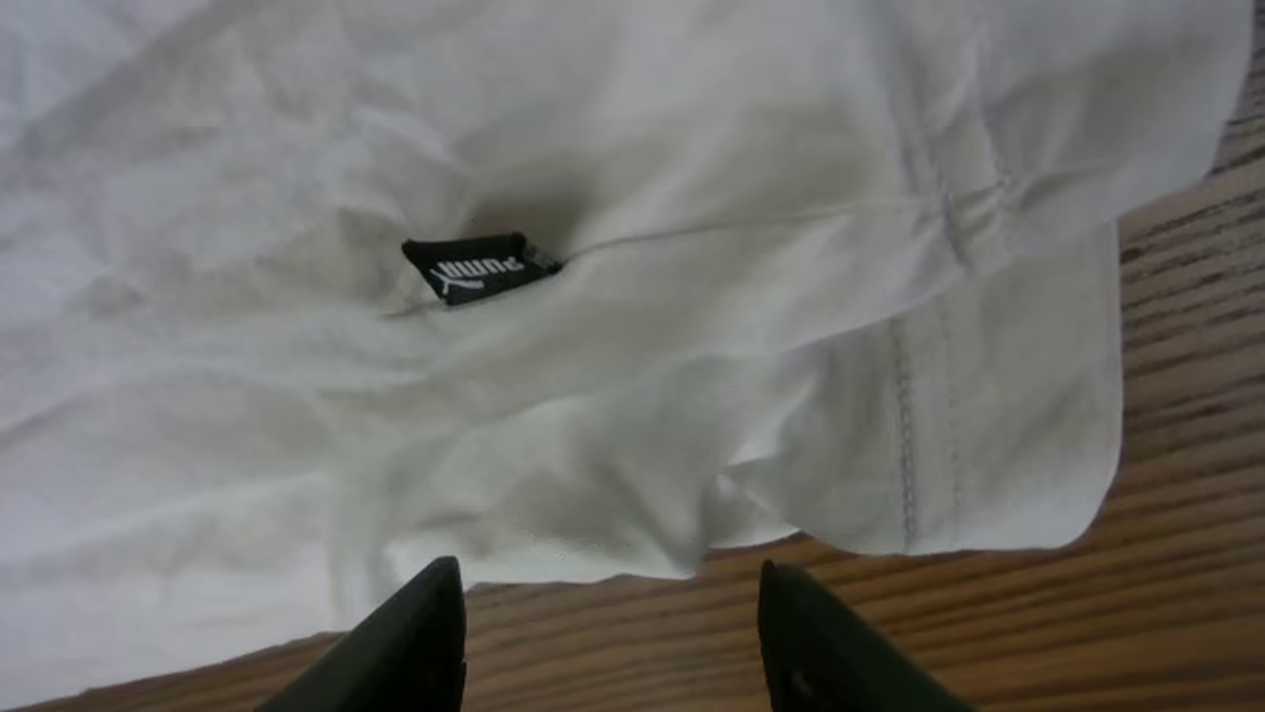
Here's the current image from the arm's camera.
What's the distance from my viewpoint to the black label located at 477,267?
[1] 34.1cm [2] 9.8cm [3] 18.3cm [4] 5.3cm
2
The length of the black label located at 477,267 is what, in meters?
0.022m
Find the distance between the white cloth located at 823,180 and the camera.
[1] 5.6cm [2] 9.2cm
2
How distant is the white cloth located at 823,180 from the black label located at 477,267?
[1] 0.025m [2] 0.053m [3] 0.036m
2
